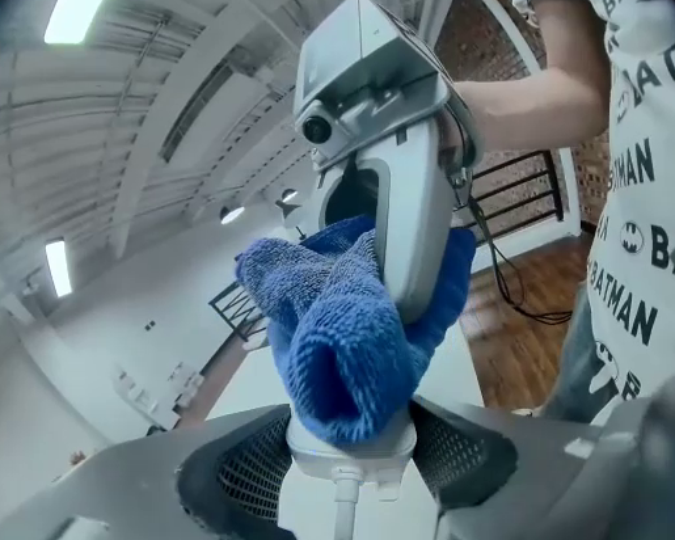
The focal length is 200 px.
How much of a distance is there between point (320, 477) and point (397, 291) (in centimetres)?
9.3

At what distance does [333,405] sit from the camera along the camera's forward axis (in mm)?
72

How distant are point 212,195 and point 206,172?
517 millimetres

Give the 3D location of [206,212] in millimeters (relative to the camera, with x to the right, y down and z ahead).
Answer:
(-3168, -1452, 4301)

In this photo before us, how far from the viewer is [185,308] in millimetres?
3178

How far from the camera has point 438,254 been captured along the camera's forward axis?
0.103 metres

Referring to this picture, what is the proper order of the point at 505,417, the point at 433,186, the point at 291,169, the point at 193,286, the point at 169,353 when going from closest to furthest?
the point at 505,417, the point at 433,186, the point at 169,353, the point at 193,286, the point at 291,169

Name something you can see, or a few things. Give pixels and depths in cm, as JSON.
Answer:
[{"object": "white power strip", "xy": [350, 460], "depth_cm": 4.8}]

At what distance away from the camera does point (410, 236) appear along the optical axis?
0.098m

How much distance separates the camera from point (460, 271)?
12.0cm

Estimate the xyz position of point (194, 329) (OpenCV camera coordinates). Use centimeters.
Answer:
(-272.8, 106.9, 317.8)

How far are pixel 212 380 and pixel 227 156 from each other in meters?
3.906

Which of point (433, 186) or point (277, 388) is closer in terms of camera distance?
point (433, 186)

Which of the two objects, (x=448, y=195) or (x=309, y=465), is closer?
(x=309, y=465)

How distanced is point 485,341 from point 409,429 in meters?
1.285

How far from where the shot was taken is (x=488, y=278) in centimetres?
137.4

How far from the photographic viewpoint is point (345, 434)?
68 mm

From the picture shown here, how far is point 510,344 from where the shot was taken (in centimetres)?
83.3
